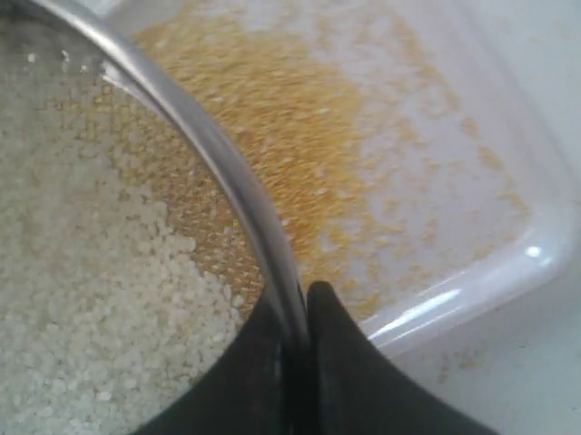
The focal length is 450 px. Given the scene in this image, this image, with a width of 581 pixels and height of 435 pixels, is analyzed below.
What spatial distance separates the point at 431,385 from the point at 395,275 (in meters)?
0.05

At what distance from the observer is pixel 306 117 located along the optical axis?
7.36 inches

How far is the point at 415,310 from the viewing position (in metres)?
0.20

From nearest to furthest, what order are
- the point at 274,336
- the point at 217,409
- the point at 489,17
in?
the point at 217,409
the point at 274,336
the point at 489,17

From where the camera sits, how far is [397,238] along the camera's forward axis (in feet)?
0.63

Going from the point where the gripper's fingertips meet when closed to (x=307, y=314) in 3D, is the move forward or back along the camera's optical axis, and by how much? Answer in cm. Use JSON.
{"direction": "back", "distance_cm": 2.3}

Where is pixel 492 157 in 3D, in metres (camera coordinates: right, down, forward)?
(0.081, -0.017, 0.181)

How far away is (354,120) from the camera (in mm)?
186

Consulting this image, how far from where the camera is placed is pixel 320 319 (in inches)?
3.69

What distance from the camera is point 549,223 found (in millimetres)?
180

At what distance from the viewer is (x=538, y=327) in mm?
190

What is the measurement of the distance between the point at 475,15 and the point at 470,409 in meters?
0.17

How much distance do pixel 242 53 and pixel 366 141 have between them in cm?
6.3

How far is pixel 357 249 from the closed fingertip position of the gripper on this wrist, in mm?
81

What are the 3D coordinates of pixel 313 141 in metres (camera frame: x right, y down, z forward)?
(0.010, -0.024, 0.189)

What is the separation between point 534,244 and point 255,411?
6.21 inches

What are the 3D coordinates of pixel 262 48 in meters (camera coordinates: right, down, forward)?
(-0.011, -0.062, 0.184)

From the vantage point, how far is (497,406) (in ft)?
0.65

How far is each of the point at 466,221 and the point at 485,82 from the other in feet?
0.18

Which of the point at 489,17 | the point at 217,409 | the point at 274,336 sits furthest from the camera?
the point at 489,17

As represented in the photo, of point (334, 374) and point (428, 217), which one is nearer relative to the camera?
point (334, 374)

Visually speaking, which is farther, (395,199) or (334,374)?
(395,199)

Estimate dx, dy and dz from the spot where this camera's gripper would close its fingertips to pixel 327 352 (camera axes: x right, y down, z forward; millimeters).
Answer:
(5, -6, -39)

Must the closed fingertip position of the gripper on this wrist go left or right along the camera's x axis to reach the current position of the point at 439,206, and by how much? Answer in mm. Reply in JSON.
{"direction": "right", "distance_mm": 61}

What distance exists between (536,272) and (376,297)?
0.213 ft

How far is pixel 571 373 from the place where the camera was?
7.51 inches

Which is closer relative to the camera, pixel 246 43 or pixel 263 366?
pixel 263 366
